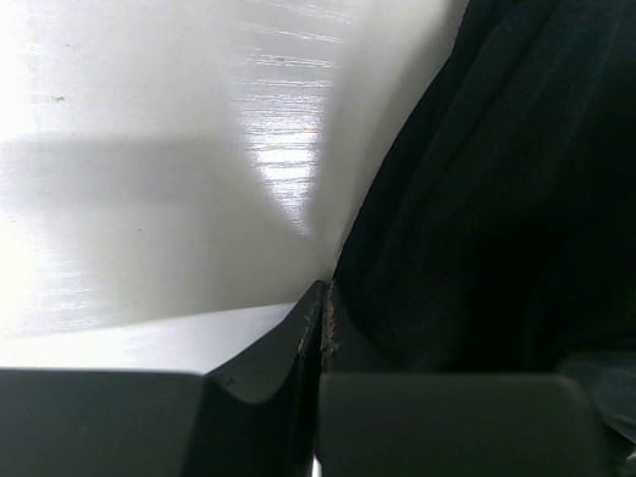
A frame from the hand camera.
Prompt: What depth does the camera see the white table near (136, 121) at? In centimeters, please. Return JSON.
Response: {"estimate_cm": 10.3}

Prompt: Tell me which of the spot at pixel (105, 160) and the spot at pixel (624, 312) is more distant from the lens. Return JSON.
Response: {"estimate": "spot at pixel (624, 312)"}

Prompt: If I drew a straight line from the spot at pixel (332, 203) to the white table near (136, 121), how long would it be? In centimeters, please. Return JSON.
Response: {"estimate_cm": 5.5}

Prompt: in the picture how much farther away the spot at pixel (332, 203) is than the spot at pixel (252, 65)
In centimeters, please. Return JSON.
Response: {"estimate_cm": 2.9}

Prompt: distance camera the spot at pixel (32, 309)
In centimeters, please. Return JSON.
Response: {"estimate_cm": 12.0}

